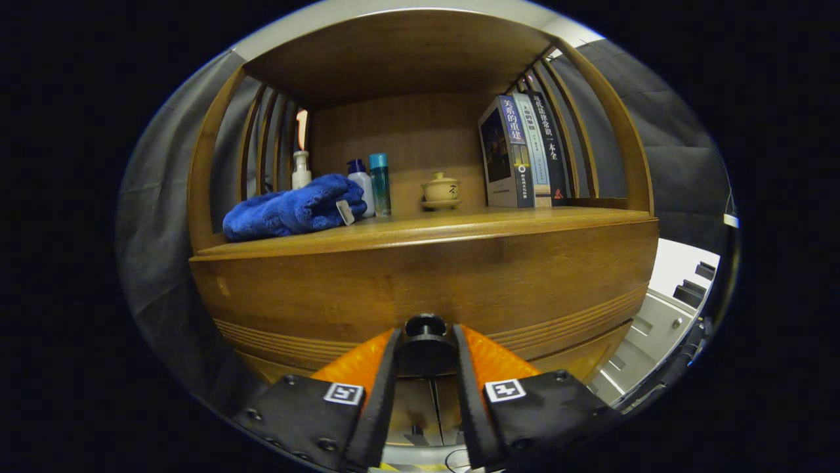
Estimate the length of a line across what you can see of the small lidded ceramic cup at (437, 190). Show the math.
True size: about 7.6 cm
Endpoints: (423, 192), (459, 189)
Size in the image = sqrt((459 - 423)^2 + (192 - 189)^2) = 36 px
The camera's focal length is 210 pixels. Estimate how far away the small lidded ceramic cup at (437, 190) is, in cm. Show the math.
Depth = focal length * true size / size in the image = 210 * 7.6 / 36 = 44.3 cm
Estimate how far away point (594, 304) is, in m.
0.161
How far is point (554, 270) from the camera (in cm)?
15.5
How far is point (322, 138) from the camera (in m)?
0.469
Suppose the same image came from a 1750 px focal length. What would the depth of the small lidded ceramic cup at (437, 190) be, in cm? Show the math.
Depth = focal length * true size / size in the image = 1750 * 7.6 / 36 = 369.4 cm
